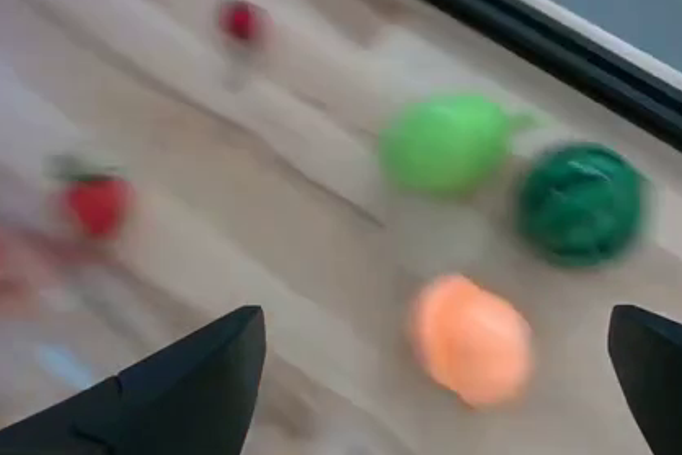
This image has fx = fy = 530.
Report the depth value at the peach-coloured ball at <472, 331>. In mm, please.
240
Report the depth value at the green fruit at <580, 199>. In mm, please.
232
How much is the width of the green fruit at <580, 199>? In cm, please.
5.4
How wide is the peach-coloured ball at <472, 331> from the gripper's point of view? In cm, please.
6.1
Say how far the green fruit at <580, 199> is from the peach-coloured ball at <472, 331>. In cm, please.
7.5
